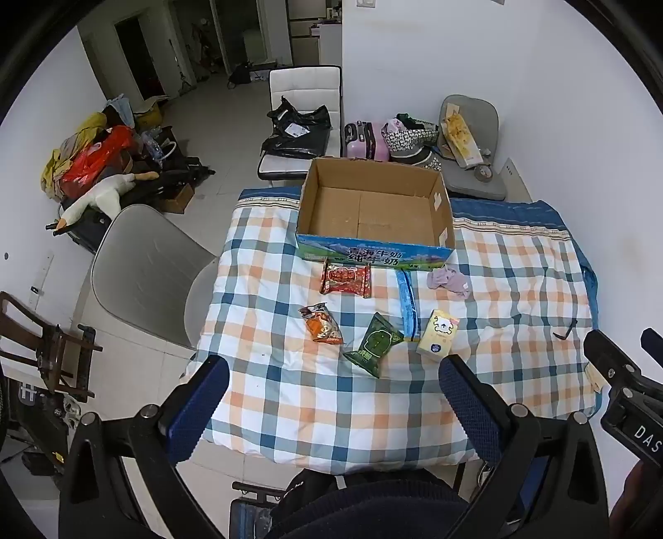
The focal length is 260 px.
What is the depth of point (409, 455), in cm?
40.4
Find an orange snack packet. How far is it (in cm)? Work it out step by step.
Position in the image: (323, 324)
Opposite edges: (312, 305), (331, 344)
Span in the image = sqrt((331 - 312)^2 + (344 - 305)^2) = 43 px
True span ≈ 8.8 cm
Distance from the camera = focal length * true span / span in the image = 260 * 8.8 / 43 = 53.2 cm
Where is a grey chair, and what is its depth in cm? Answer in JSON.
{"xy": [145, 270], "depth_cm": 68.0}
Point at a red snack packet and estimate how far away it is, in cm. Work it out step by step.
Position in the image: (346, 280)
Opposite edges: (321, 277), (371, 281)
Span in the image = sqrt((371 - 321)^2 + (281 - 277)^2) = 50 px
True span ≈ 11.2 cm
Distance from the camera = focal length * true span / span in the image = 260 * 11.2 / 50 = 58.2 cm
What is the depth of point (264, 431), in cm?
43.4
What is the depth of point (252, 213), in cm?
66.9
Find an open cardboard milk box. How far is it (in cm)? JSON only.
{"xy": [373, 253], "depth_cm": 53.8}
